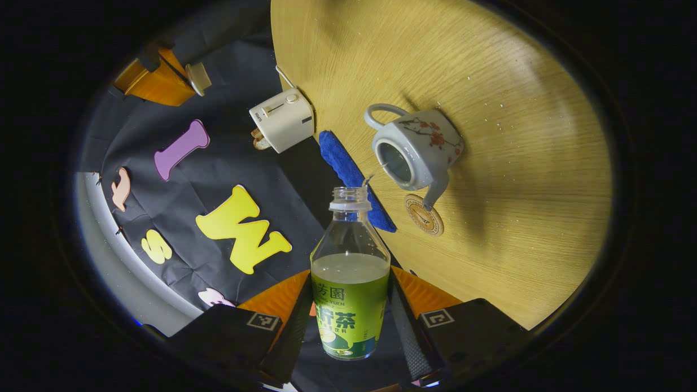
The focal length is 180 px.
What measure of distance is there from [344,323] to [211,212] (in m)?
0.689

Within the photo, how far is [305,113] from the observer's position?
40.3cm

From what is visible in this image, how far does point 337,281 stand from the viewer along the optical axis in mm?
93

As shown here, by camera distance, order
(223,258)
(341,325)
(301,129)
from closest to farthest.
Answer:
(341,325), (301,129), (223,258)

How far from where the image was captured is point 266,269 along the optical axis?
2.006 ft

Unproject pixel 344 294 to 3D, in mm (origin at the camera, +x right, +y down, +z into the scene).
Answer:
(-2, 66, 91)

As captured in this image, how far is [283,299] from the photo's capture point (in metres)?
0.084

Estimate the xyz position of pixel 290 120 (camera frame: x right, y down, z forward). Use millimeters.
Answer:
(-145, -214, 394)

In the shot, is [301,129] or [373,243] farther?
[301,129]

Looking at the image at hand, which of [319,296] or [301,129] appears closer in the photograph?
[319,296]

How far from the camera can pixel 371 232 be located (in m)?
0.112

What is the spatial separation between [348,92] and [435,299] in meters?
0.271

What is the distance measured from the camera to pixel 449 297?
0.245 ft

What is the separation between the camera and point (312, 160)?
612mm

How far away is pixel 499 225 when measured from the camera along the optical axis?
0.390 ft

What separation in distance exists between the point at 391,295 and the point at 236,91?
789 millimetres

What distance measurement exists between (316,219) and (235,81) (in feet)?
2.276
